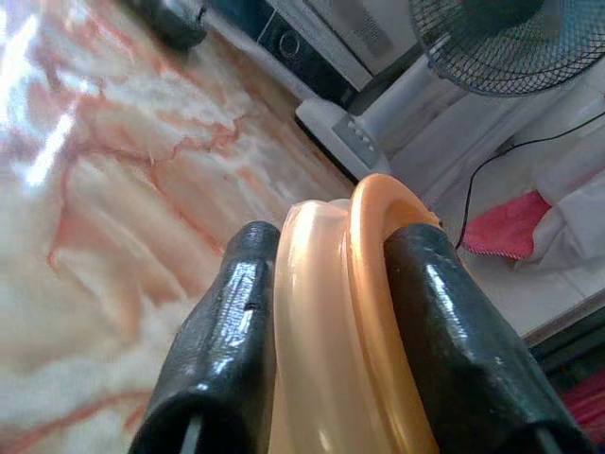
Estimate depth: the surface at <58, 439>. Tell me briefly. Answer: Somewhere near 11.9 centimeters.
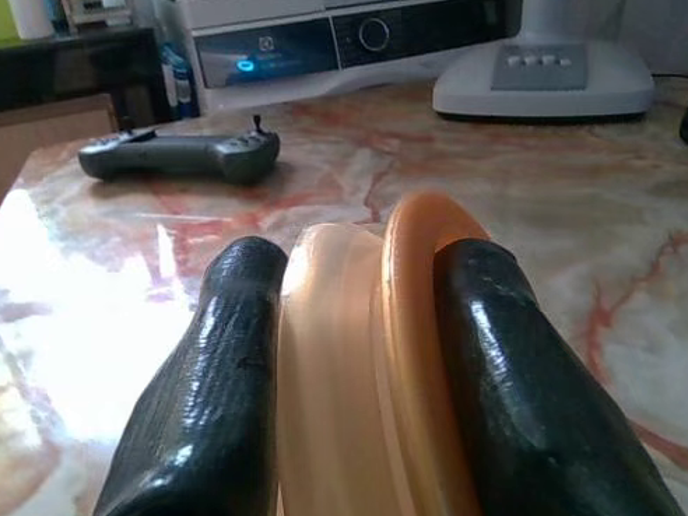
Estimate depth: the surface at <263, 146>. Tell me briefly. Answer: Somewhere near 52.6 centimeters.
